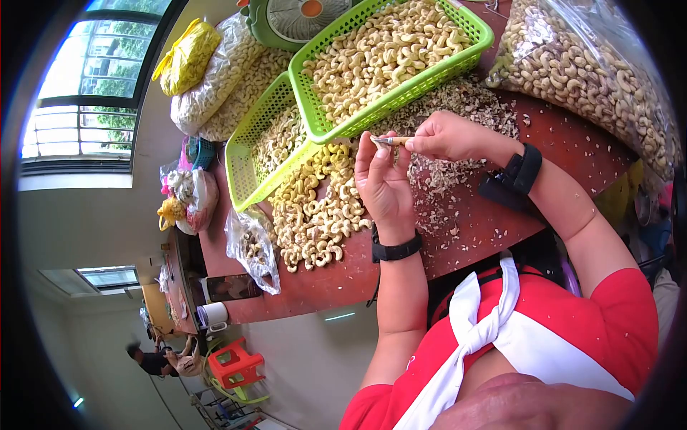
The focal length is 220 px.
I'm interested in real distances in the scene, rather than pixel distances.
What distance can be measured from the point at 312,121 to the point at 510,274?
1.285 feet

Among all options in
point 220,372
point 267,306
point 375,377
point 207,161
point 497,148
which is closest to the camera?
point 497,148

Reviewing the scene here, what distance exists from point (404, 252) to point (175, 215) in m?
0.843

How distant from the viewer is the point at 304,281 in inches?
19.65

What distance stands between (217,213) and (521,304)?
95.4cm

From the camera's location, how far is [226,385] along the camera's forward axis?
4.476 feet

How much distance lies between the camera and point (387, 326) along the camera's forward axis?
1.056 ft

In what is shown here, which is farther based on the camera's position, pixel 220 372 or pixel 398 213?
pixel 220 372

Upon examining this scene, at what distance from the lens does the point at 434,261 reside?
0.333 m

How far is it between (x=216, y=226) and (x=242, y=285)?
362 millimetres

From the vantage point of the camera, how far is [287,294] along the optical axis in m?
0.538

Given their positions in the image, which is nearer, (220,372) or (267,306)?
(267,306)

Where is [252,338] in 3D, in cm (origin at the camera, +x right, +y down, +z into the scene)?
(-97.8, 118.4, 172.4)

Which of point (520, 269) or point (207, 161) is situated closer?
point (520, 269)

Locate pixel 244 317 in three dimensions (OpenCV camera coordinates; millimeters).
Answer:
(-414, 383, 696)

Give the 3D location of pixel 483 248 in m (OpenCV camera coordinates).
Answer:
(0.197, 0.049, 0.290)

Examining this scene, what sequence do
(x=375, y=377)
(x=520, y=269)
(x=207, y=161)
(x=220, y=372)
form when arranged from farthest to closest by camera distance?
(x=220, y=372)
(x=207, y=161)
(x=520, y=269)
(x=375, y=377)

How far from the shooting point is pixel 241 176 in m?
0.576

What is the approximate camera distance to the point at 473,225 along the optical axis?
299mm

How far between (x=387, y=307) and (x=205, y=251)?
93.4 cm

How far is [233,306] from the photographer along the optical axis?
739mm

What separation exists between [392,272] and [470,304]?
0.121m

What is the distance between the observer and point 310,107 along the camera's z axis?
373 mm
